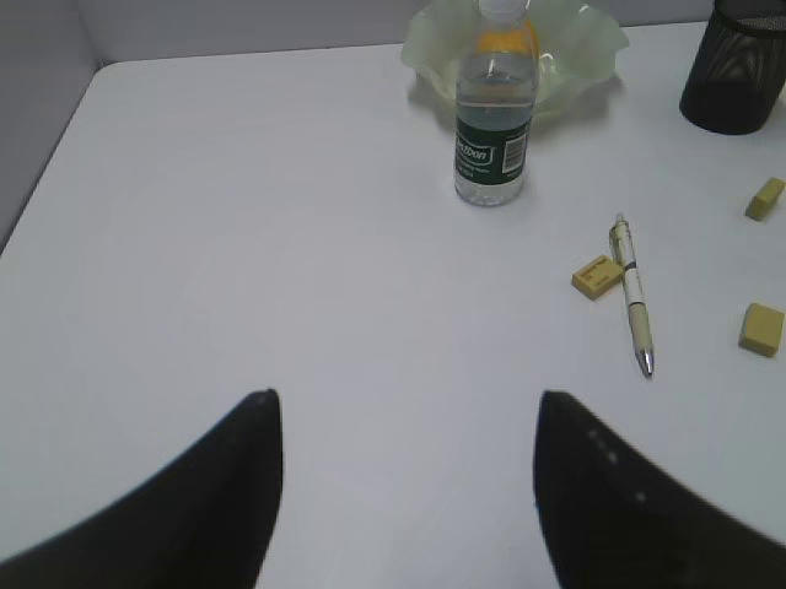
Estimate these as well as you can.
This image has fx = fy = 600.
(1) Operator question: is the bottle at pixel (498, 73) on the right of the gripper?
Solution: yes
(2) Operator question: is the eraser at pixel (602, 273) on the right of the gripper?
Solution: yes
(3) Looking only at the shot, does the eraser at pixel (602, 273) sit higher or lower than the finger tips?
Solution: higher
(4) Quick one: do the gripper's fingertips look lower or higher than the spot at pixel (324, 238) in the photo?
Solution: lower
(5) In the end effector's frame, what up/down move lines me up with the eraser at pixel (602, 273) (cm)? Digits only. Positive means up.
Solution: -8.4
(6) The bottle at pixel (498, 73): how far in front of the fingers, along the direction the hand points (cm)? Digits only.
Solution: 35.0
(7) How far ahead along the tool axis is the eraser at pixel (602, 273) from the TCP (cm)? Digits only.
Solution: 31.0
